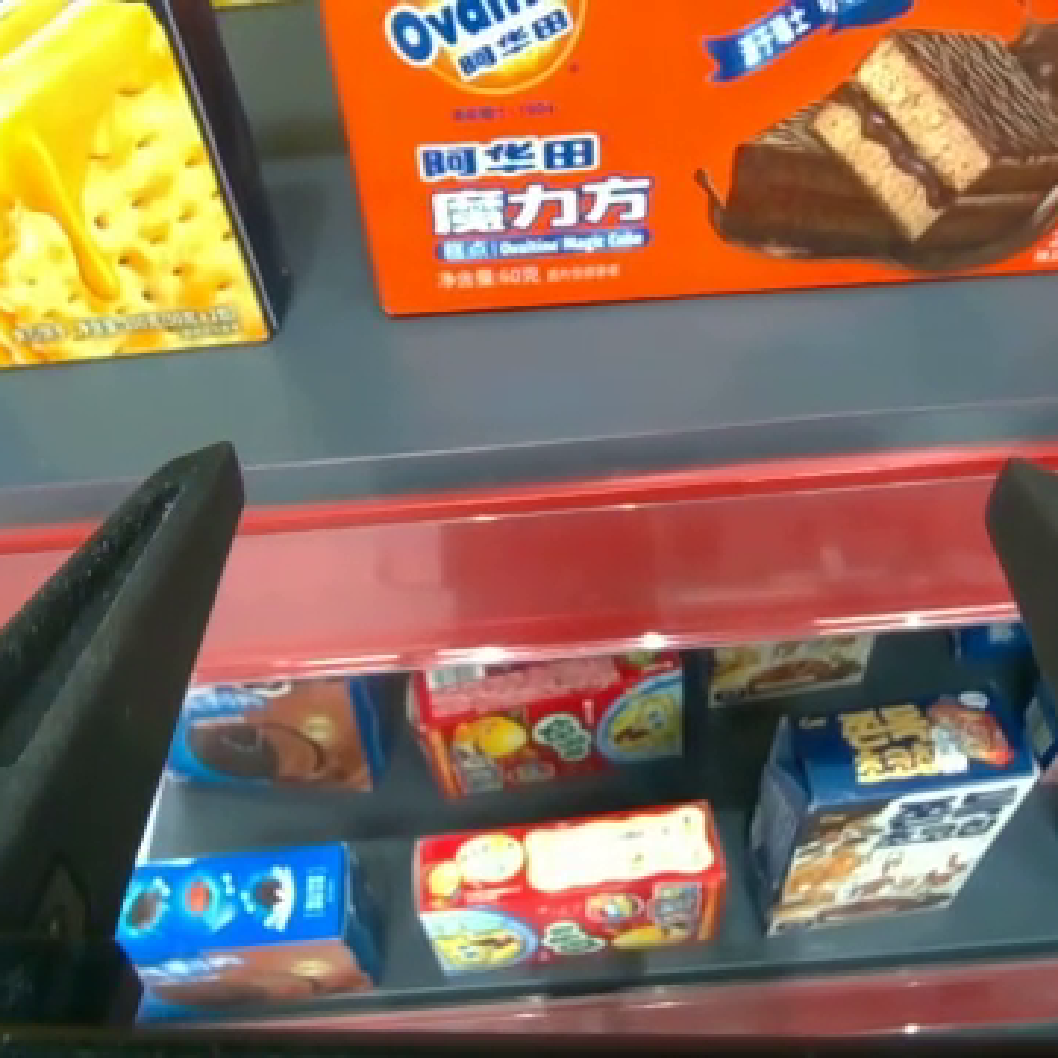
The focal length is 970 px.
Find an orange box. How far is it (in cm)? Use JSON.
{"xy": [618, 148], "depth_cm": 20.0}
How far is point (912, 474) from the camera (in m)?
0.194
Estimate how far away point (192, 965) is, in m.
0.424
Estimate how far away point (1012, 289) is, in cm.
22.7
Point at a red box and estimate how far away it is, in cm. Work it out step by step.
Pixel: (542, 894)
Edges: (420, 908), (723, 869)
Size in pixels = sqrt((723 - 420)**2 + (908 - 869)**2) = 305 px
True size ~ 13.9 cm
Distance = focal length * true size / size in pixels = 970 * 13.9 / 305 = 44.2 cm
